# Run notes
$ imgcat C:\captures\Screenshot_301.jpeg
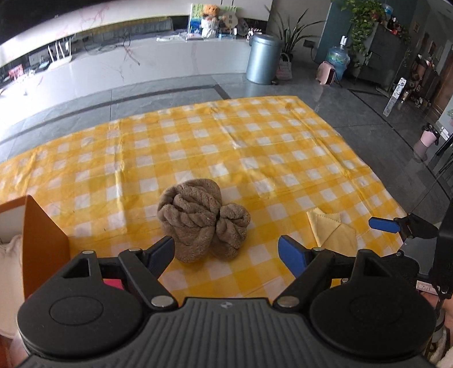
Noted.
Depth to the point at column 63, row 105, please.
approx. 116.0 centimetres
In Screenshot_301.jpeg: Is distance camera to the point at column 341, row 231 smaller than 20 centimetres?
no
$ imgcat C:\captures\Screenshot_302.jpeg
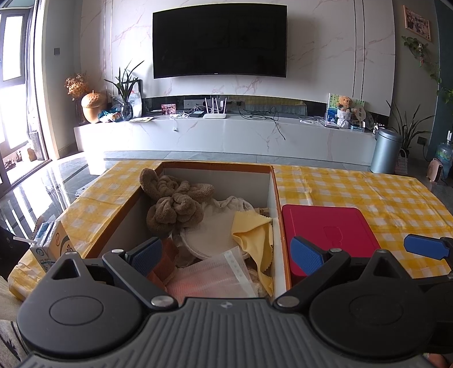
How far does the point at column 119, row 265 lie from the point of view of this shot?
approx. 7.9 centimetres
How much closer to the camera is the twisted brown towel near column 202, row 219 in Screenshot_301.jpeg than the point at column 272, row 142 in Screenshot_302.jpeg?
150.4 centimetres
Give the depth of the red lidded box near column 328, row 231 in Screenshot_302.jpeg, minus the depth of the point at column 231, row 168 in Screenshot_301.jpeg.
-16.1 centimetres
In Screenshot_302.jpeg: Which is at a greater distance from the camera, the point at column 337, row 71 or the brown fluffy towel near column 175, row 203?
the point at column 337, row 71
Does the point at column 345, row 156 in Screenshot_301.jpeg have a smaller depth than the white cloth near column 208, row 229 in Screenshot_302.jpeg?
no
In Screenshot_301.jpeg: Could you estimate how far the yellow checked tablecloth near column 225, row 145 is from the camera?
approx. 42.5 centimetres
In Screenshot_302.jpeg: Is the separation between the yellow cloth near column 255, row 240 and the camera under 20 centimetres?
no
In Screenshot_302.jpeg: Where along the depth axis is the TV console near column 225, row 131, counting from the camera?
approx. 177.8 centimetres
